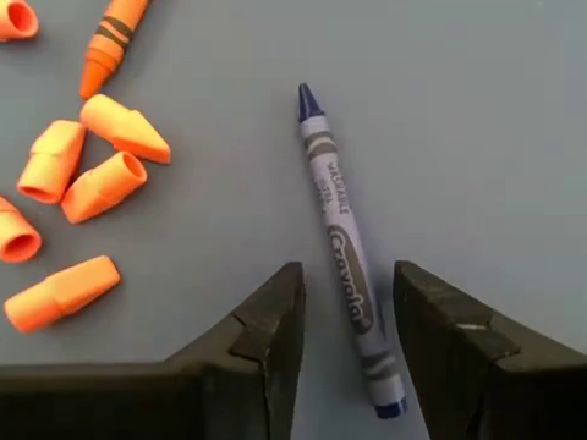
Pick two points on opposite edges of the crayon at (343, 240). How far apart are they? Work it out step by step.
Real size ≈ 9.3 cm
Opposite edges: (300, 85), (393, 417)
Size in the image = √((393 - 300)² + (417 - 85)²) = 345 px
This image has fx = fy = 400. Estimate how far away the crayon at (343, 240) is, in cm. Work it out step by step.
Distance = focal length · real size / size in the image = 400 · 9.3 / 345 = 10.8 cm
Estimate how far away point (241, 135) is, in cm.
11.6
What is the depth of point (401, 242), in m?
0.11
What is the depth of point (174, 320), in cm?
10.6
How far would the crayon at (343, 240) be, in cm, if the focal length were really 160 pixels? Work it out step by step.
Distance = focal length · real size / size in the image = 160 · 9.3 / 345 = 4.3 cm
